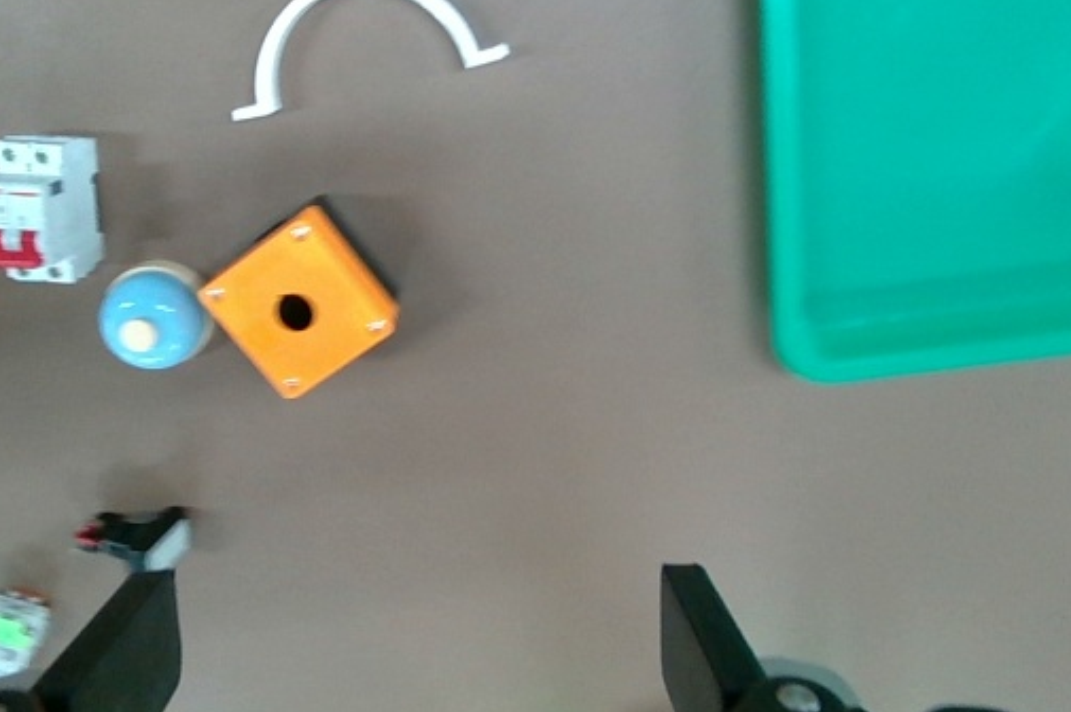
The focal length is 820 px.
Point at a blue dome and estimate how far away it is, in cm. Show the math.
Location: (147, 314)
Endpoints: (135, 267), (170, 367)
Span in pixels = sqrt((170 - 135)^2 + (367 - 267)^2) = 106 px
Physical span ≈ 6.1 cm
Distance = focal length * physical span / span in pixels = 820 * 6.1 / 106 = 47.2 cm
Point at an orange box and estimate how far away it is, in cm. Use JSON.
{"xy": [302, 304], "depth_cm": 44.7}
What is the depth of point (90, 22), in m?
0.450
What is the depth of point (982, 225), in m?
0.482
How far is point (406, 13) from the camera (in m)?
0.447
